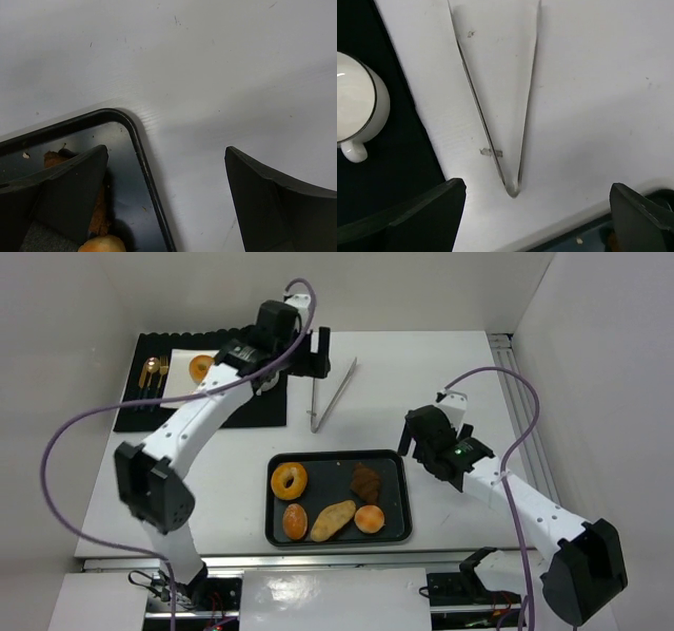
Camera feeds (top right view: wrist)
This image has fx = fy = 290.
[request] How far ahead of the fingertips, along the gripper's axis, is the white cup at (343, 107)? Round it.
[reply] About 18 cm.
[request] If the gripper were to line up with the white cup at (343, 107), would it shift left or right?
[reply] Looks like left.
